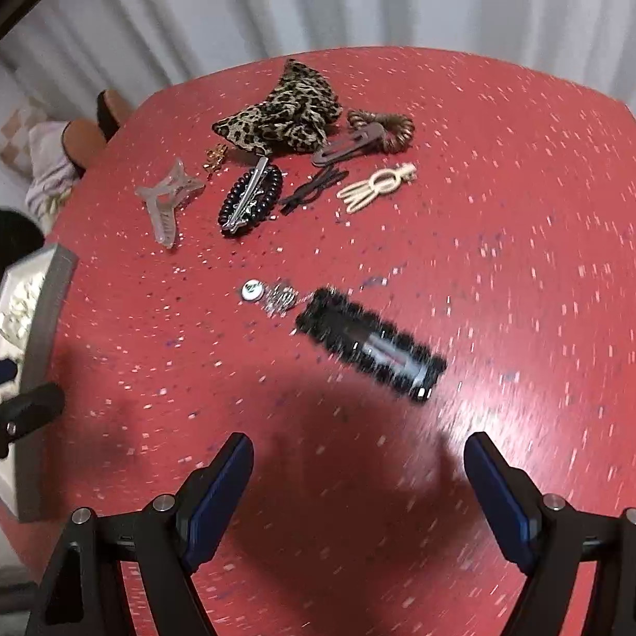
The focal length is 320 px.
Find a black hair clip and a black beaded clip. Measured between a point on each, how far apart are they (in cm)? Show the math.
Black hair clip: pixel (329, 174), depth ≈ 19.6 cm
Black beaded clip: pixel (353, 333), depth ≈ 16.0 cm
Difference in the image plane ≈ 11.6 cm
Depth difference = 19.6 − 16.0 = 3.6 cm
Distance = √(difference in the image plane² + depth difference²) = √(11.6² + 3.6²) = 12.1 cm
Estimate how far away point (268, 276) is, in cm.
18.3
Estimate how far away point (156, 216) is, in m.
0.184
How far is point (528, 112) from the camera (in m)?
0.200
